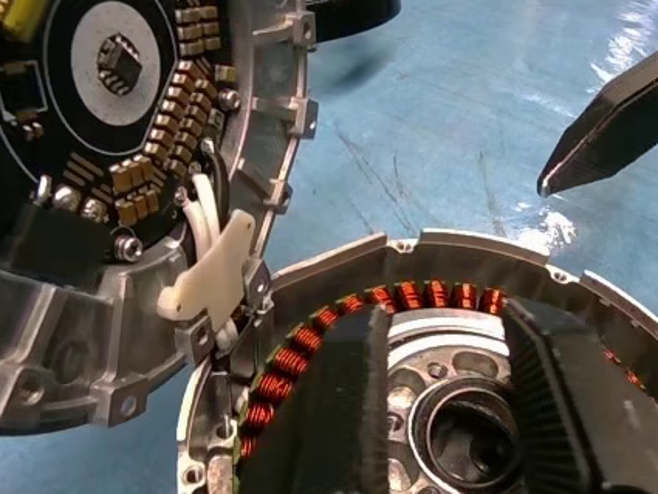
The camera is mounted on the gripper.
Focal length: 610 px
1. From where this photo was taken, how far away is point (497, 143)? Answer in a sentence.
The camera is 22.1 centimeters from point (497, 143).
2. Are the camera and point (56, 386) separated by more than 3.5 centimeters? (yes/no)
yes
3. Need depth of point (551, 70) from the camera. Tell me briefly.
Close to 27.3 centimeters.
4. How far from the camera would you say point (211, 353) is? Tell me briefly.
Maybe 10.3 centimeters.
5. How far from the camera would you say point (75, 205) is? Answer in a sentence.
It's roughly 8.0 centimeters from the lens.
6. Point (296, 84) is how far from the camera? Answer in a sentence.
The camera is 11.6 centimeters from point (296, 84).
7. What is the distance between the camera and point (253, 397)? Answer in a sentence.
Its depth is about 10.6 centimeters.
